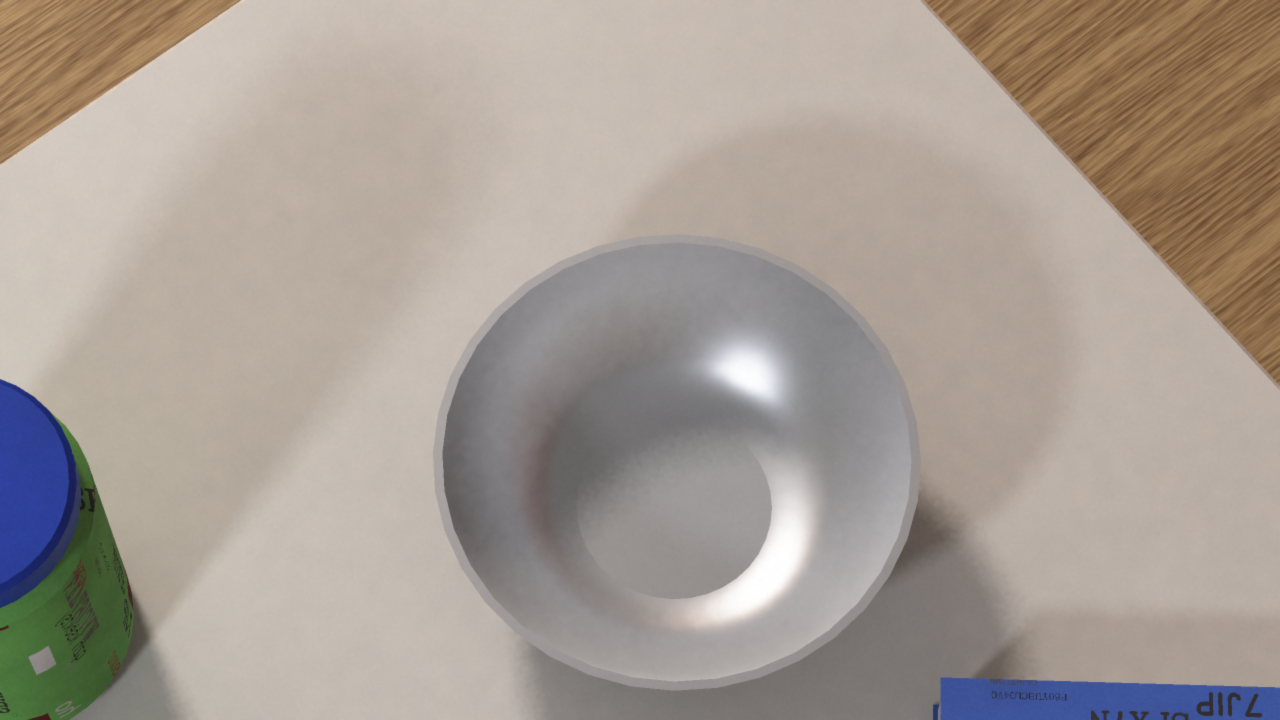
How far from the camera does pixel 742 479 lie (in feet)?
4.135

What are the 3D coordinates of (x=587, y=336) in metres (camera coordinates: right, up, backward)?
(-0.017, 0.008, -1.259)

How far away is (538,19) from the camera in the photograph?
1.329 m

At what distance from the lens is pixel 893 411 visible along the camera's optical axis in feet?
4.026

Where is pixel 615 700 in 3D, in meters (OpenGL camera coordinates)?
(-0.008, -0.110, -1.235)

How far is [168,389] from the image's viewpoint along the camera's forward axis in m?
1.275

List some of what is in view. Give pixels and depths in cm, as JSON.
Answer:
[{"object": "bowl", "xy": [676, 462], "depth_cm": 126.2}]

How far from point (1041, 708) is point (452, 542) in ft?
0.633

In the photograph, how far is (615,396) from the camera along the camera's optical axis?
126.9cm

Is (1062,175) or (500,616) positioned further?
(1062,175)

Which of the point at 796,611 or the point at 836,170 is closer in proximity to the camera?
the point at 796,611

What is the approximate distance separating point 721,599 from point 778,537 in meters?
0.029

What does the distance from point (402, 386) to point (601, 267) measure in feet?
0.273

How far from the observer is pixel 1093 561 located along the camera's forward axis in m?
1.255

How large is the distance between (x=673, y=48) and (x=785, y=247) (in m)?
0.084

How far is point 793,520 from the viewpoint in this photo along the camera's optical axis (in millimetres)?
1254

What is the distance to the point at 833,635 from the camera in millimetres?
1192
